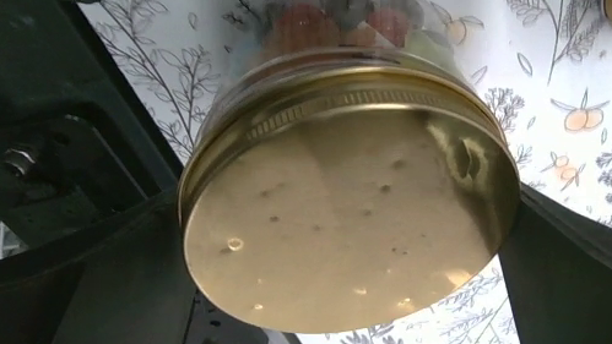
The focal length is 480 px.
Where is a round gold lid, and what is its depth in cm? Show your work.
Location: (353, 196)
Edges: (183, 228), (515, 173)
Apparent size = √((515 − 183)² + (228 − 173)²) = 337 px
Real size ≈ 7.7 cm
Distance from the camera = focal length × real size / apparent size = 480 × 7.7 / 337 = 11.0 cm
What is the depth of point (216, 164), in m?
0.100
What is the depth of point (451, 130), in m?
0.103
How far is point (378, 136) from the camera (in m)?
0.100
